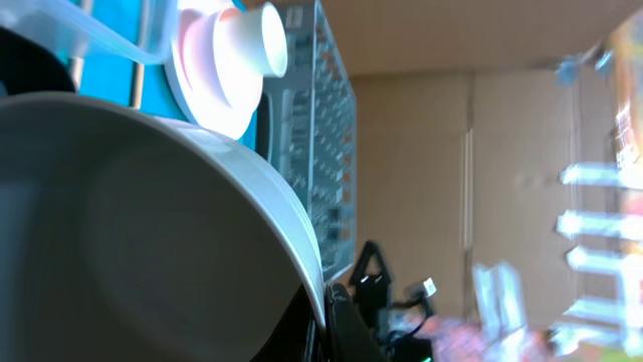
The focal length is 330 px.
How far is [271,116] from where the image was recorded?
0.519 m

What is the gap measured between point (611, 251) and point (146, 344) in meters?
1.236

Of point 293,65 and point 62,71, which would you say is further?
point 293,65

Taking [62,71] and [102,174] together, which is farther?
[62,71]

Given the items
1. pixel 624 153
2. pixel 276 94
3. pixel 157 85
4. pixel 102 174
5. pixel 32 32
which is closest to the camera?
pixel 102 174

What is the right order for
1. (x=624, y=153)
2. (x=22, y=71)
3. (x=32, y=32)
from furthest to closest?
(x=624, y=153) → (x=22, y=71) → (x=32, y=32)

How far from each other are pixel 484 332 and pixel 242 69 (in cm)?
107.0

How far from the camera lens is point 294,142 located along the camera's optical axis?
0.510 meters

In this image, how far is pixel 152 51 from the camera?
0.182 meters

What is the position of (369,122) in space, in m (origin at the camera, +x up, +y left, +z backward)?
(0.205, -0.158, -1.111)

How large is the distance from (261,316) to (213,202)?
4.8 cm

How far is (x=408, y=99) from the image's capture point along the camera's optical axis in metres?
1.089

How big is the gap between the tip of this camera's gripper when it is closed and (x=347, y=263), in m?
0.829

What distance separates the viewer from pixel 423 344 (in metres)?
0.510

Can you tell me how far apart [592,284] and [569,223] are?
185mm

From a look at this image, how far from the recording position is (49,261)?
0.370ft

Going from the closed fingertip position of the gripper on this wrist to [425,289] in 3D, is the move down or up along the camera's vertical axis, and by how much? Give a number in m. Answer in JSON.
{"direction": "down", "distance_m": 0.139}

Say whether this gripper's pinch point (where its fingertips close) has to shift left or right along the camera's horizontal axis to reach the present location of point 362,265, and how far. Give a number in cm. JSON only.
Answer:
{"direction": "right", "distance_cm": 6.3}

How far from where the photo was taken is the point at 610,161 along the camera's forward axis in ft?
3.138

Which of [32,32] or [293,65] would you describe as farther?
[293,65]

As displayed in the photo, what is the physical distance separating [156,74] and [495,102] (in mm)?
1026

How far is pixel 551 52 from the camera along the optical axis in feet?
2.913

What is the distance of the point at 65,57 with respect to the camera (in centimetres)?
21.9

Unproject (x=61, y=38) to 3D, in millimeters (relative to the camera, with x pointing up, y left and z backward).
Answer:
(79, 144, -178)

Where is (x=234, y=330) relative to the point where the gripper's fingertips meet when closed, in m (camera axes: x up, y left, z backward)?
(-0.026, 0.035, -0.035)

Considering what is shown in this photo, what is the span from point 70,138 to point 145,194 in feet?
0.103

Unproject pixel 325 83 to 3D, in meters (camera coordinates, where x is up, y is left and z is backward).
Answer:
(0.221, -0.005, -0.735)
